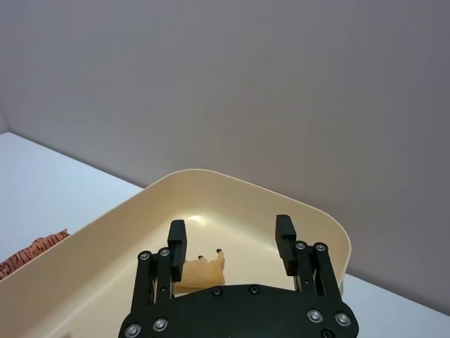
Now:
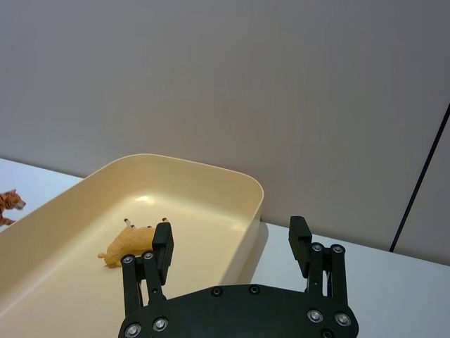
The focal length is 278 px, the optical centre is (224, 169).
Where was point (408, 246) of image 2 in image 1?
out of view
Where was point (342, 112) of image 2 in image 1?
out of view
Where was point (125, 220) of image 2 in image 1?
hidden
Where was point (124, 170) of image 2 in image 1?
[178, 185]
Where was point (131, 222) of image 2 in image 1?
hidden
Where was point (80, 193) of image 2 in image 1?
[129, 210]
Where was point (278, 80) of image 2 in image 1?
[403, 103]
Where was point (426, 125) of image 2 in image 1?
out of view
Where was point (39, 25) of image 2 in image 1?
[104, 17]
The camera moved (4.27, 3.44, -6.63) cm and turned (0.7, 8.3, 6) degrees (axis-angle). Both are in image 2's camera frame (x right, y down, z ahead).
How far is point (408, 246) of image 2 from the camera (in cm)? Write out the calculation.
Same point in image 1: out of view, so can't triangulate
Estimated depth ≈ 34.3 cm
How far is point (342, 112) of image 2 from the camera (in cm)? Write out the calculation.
Same point in image 1: out of view, so can't triangulate
Estimated depth ≈ 28.8 cm
